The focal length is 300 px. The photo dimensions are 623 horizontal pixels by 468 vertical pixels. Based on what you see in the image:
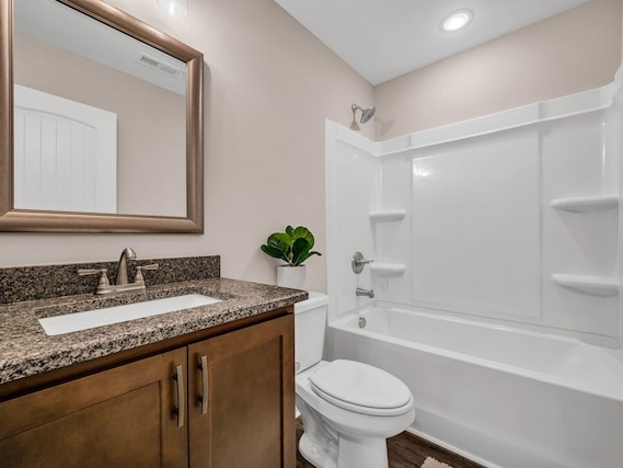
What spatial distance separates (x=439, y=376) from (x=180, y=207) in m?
1.56

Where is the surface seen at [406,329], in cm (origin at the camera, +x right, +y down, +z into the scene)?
(75, 76, 238)

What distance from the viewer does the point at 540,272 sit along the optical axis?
1953mm

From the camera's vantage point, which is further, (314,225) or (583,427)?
(314,225)

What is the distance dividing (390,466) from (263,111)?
1.98 m

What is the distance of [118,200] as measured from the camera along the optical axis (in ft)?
3.78

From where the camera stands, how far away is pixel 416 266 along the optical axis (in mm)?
2455

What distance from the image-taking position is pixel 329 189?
219cm

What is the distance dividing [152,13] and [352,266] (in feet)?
6.31

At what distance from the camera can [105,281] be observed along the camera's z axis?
1041 mm

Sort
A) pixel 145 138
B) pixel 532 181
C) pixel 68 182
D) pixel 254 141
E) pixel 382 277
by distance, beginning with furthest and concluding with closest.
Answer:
pixel 382 277, pixel 532 181, pixel 254 141, pixel 145 138, pixel 68 182

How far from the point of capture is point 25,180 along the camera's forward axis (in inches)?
37.0

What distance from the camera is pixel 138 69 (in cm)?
123

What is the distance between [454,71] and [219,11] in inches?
70.4

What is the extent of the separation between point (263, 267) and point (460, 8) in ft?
6.52

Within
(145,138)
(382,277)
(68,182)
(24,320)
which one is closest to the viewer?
(24,320)

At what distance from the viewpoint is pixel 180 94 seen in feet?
4.39

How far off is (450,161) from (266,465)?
2.23 m

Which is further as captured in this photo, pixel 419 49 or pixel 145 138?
pixel 419 49

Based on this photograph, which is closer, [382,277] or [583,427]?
[583,427]

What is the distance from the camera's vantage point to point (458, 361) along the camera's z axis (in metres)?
1.53

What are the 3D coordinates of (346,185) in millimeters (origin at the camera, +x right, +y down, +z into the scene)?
(273, -378, 2356)

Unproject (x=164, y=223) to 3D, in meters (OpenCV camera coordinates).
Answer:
(-0.62, -0.05, 1.26)
